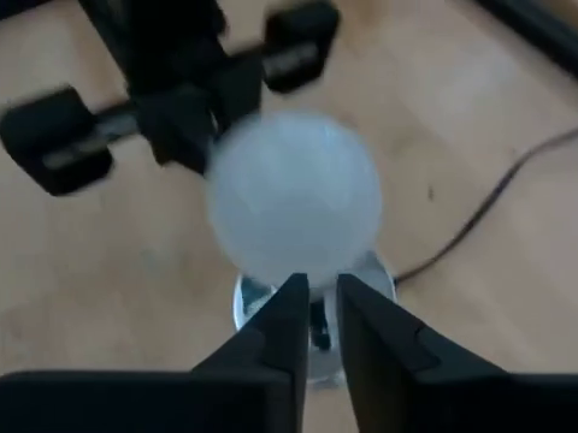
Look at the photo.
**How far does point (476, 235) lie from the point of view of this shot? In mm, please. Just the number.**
257

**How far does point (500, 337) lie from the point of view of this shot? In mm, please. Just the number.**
225

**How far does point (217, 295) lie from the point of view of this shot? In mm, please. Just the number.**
256

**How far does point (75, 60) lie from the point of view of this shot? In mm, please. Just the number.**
401

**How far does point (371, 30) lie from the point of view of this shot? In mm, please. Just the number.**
371

